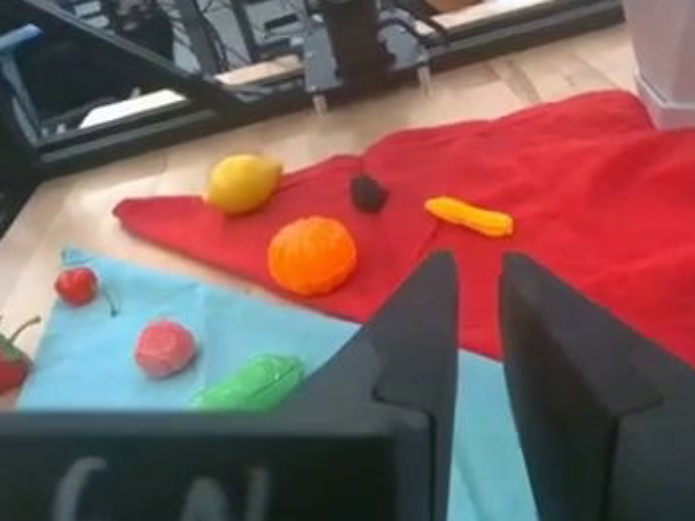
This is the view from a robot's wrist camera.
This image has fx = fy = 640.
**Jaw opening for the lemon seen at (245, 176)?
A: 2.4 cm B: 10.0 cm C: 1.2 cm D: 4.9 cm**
D

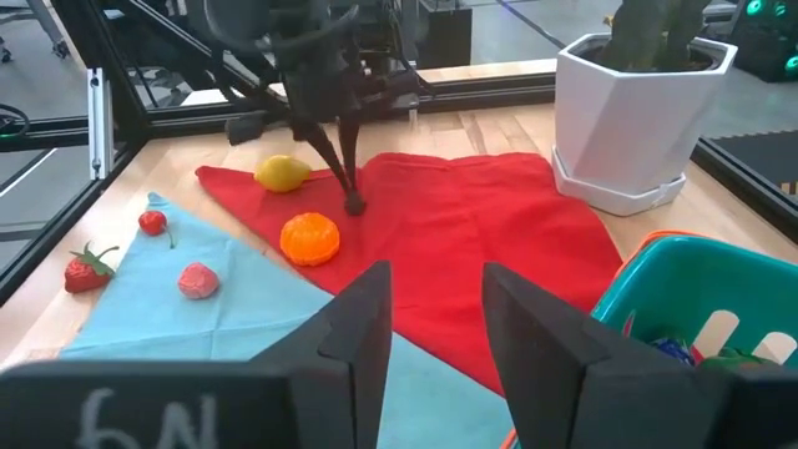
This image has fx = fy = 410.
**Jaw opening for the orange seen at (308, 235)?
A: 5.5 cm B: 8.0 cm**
A

